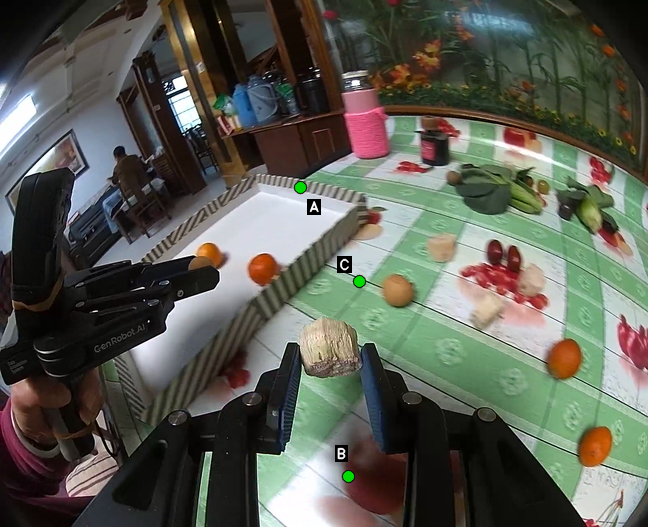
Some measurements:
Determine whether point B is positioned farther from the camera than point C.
No

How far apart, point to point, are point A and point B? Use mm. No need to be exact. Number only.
340

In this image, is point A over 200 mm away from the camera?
Yes

